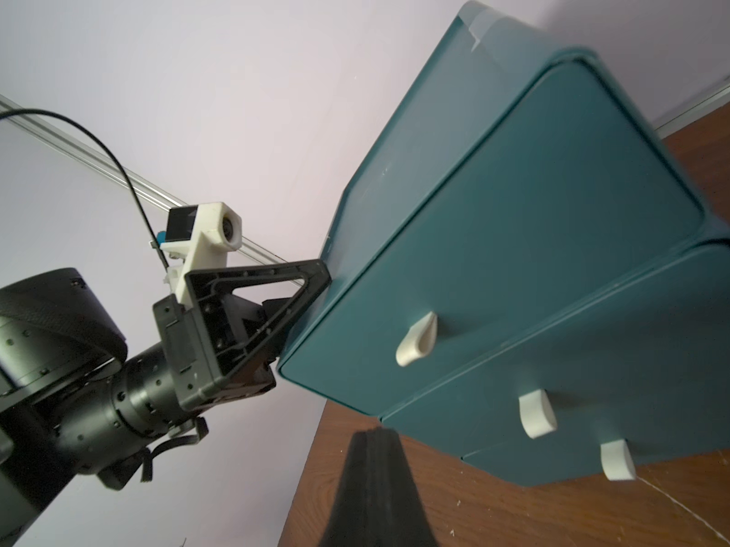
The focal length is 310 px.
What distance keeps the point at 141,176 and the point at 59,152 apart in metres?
0.167

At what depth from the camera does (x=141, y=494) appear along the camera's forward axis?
551 mm

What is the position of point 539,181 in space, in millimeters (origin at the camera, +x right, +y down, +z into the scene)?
(51, -25, 92)

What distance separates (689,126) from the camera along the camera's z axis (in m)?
0.293

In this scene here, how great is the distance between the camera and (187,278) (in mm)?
173

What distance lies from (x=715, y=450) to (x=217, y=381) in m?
0.277

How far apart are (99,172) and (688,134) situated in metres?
0.968

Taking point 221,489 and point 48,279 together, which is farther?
point 221,489

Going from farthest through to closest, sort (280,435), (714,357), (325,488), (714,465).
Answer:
(280,435)
(325,488)
(714,465)
(714,357)

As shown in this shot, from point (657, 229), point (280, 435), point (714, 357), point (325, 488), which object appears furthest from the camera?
point (280, 435)

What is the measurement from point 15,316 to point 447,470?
371 millimetres

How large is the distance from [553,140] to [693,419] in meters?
0.166

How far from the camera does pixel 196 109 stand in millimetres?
503

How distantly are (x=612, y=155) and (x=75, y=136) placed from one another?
905 mm

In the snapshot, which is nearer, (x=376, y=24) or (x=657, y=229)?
(x=657, y=229)

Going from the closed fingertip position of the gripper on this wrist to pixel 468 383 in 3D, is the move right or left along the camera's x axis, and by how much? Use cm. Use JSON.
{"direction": "right", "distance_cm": 5.0}

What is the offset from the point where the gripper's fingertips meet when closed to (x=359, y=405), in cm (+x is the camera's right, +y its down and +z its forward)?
(-0.6, 2.6, 9.6)

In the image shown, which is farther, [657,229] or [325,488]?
[325,488]

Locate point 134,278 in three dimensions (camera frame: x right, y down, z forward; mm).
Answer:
(-496, 11, 645)

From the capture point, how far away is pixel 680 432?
0.542 feet

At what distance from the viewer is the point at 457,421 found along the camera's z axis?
18.6cm

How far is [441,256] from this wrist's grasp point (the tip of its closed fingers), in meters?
0.065

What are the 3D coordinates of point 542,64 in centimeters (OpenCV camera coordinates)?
(4.4, -4.8, 7.7)

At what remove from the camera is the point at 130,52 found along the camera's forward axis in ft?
1.503

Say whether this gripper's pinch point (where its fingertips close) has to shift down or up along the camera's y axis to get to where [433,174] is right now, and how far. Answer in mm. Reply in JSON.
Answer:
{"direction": "up", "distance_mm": 83}

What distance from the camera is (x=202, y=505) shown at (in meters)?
0.587

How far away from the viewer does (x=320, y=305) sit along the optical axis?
157 mm
